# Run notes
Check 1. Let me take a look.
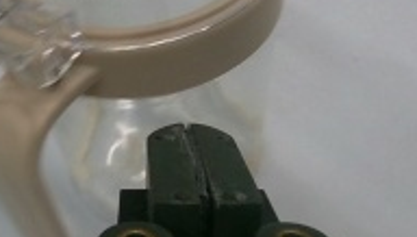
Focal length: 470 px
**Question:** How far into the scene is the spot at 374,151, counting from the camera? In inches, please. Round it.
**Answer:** 8 inches

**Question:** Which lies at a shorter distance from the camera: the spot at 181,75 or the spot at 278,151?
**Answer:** the spot at 181,75

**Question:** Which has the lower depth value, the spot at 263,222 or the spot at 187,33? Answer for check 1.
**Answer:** the spot at 263,222

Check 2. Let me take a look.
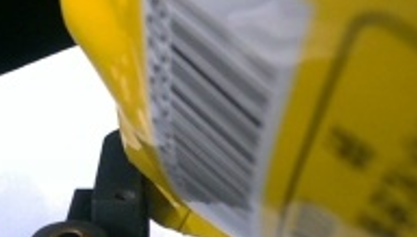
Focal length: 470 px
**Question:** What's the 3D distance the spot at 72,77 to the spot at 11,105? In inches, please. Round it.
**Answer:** 2 inches

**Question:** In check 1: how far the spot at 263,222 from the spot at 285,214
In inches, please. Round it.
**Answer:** 4 inches

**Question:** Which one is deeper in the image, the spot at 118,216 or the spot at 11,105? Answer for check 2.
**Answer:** the spot at 11,105

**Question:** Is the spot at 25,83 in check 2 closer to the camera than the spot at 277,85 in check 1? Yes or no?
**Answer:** no

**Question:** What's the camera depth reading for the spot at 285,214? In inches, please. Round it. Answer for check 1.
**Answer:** 7 inches

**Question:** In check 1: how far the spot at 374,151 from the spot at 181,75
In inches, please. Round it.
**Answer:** 4 inches

